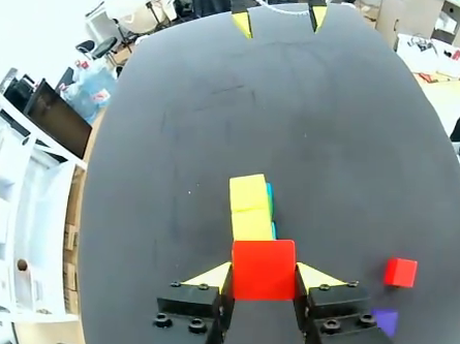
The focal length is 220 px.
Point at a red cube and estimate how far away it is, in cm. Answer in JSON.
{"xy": [401, 271], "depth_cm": 19.6}
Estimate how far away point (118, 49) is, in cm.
177.9
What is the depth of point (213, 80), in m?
0.369
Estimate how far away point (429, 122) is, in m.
0.294
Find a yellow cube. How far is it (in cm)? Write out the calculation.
Pixel: (251, 225)
Endpoints: (232, 225), (270, 225)
Span in pixels = 270 - 232 = 38 px
Actual span ~ 3.1 cm
Depth = focal length * actual span / span in pixels = 220 * 3.1 / 38 = 17.9 cm
